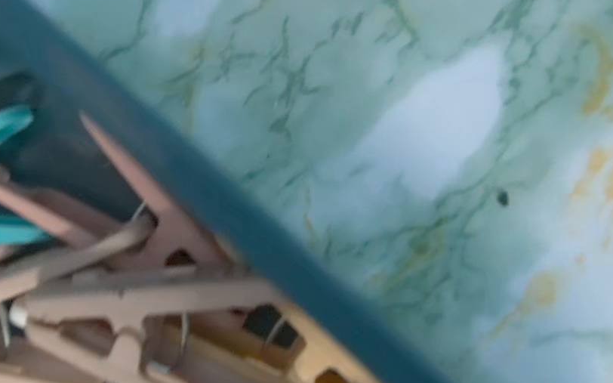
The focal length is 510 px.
how much behind point (174, 286) is point (549, 242)
A: 5.2 centimeters
B: 2.5 centimeters
C: 1.2 centimeters
Answer: B
What's the depth of point (344, 222) in this frame?
A: 23.8 centimeters
B: 12.5 centimeters
Answer: B
Is point (102, 263) less than 19 centimeters out from the lens?
A: No
B: Yes
Answer: B
Find the distance between point (257, 173) and point (344, 222).
Answer: 2.4 centimeters
